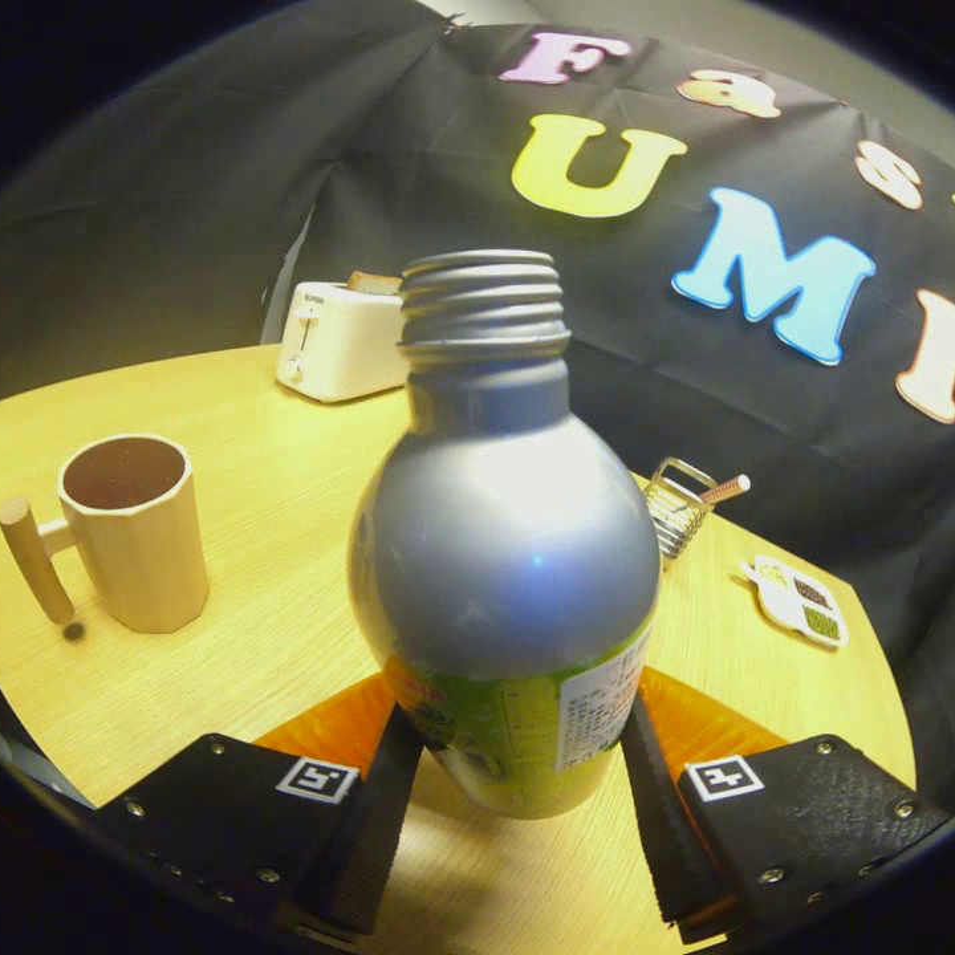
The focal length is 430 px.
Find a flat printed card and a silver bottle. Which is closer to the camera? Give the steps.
Flat printed card: pixel (796, 600), depth: about 41.4 cm
Silver bottle: pixel (504, 545), depth: about 6.6 cm
Compare the depths: 6.6 < 41.4
Closer to the camera: silver bottle
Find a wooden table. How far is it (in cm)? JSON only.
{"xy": [246, 637], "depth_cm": 22.4}
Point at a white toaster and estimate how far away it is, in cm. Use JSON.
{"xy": [338, 341], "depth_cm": 49.0}
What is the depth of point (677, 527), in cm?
42.5
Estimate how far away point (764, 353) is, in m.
0.61
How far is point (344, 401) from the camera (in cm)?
59.2
